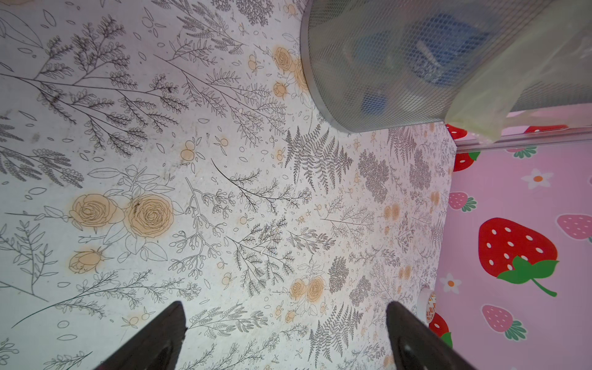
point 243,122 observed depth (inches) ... 10
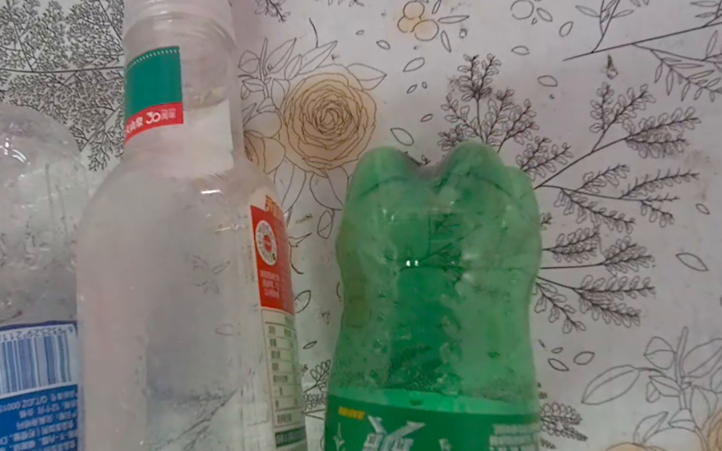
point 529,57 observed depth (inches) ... 9
